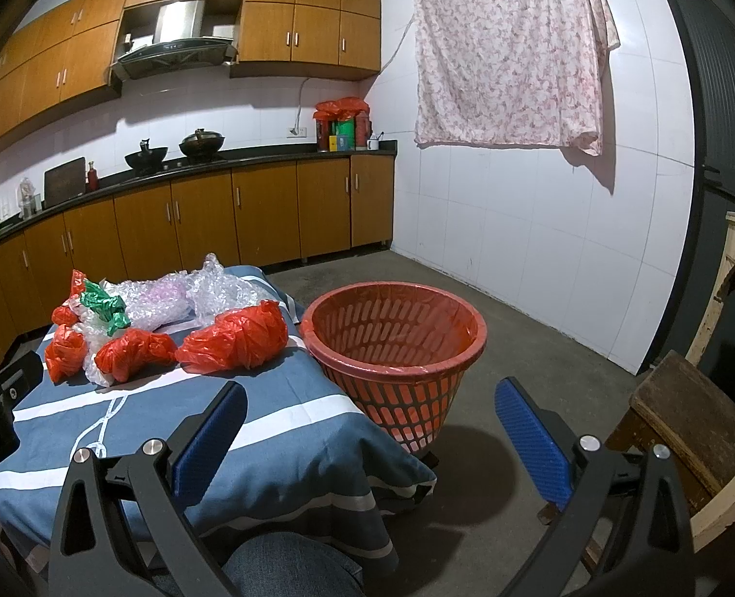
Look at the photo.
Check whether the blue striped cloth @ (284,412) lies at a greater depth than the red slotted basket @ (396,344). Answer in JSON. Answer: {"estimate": false}
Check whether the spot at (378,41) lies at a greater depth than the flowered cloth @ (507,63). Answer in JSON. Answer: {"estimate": true}
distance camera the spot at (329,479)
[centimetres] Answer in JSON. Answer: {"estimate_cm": 24.4}
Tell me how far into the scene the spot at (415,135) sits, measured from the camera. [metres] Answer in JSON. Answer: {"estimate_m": 1.753}
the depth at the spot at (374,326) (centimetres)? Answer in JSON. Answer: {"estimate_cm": 58.1}
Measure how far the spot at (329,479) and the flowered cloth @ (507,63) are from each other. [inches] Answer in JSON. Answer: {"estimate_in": 65.2}
